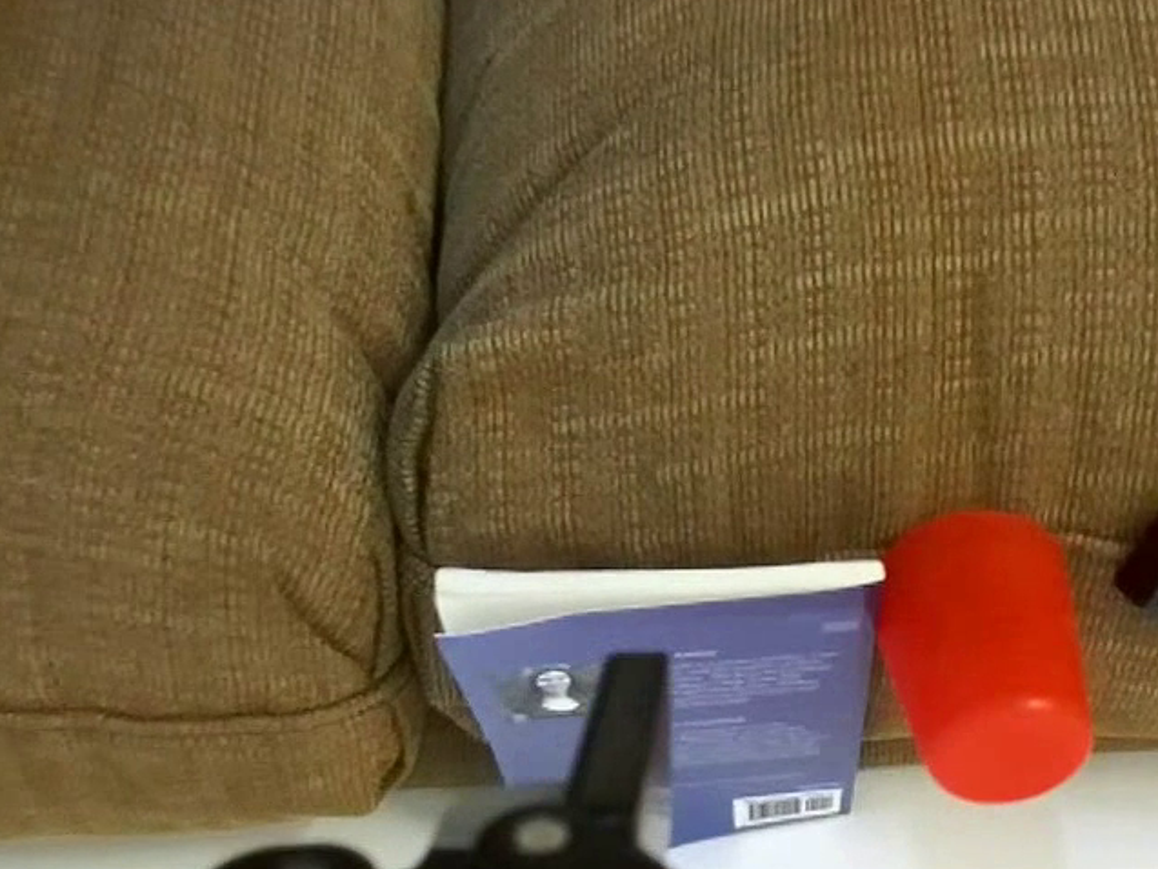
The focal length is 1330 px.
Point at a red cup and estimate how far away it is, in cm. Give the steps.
Location: (975, 624)
Edge pixels: (958, 512), (1004, 799)
Size in pixels = sqrt((1004 - 958)**2 + (799 - 512)**2) = 291 px
Actual size ~ 10.3 cm
Distance from the camera = focal length * actual size / size in pixels = 1330 * 10.3 / 291 = 47.1 cm
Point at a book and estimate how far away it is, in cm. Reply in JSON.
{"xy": [757, 628], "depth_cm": 47.7}
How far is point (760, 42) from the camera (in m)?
0.49
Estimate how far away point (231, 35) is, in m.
0.50
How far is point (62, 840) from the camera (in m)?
0.61
